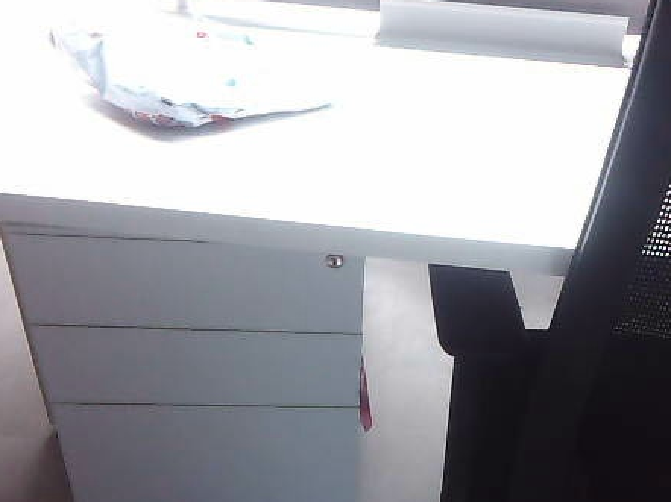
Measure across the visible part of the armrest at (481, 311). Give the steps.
Actual span ≈ 7.8 cm
Edges: (434, 311), (519, 311)
Span in pixels = 519 − 434 = 85 px
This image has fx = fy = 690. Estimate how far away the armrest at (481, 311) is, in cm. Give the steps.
Distance from the camera = focal length × actual span / span in pixels = 690 × 7.8 / 85 = 63.3 cm
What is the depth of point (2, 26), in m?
0.908
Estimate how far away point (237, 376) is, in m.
0.871
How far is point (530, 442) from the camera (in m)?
0.538
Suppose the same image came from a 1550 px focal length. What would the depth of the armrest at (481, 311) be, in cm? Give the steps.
Distance from the camera = focal length × actual span / span in pixels = 1550 × 7.8 / 85 = 142.2 cm
